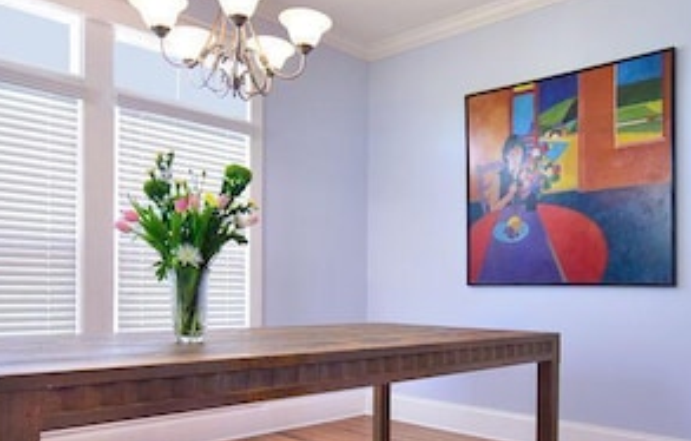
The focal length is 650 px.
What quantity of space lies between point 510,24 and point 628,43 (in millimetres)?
797

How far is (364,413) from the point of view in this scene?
4.56m

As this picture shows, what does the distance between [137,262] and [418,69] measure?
2243 millimetres

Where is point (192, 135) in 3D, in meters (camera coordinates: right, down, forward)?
(-0.85, -0.45, 3.92)

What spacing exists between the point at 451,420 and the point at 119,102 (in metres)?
2.65

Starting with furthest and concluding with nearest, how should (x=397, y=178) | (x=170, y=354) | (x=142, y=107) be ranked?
(x=397, y=178) > (x=142, y=107) > (x=170, y=354)

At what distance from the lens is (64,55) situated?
352 centimetres

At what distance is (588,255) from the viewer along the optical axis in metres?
3.45

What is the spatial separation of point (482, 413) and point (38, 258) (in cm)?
258

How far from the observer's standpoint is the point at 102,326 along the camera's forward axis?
3.43m

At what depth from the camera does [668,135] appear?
3.22 metres

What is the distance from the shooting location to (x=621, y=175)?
3.36 m

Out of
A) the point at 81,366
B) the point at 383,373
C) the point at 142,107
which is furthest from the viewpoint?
the point at 142,107

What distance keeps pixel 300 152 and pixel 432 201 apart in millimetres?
930

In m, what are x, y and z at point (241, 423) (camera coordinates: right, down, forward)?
(-0.62, 1.23, 3.88)

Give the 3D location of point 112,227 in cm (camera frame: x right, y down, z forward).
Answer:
(-117, 6, 346)

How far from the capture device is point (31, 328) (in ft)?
10.5

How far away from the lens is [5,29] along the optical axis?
131 inches

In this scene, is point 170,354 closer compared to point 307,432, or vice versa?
point 170,354

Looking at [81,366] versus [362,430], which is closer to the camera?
[81,366]

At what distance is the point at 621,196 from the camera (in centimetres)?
335

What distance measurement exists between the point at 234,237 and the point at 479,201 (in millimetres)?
2330

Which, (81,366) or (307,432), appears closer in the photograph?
(81,366)
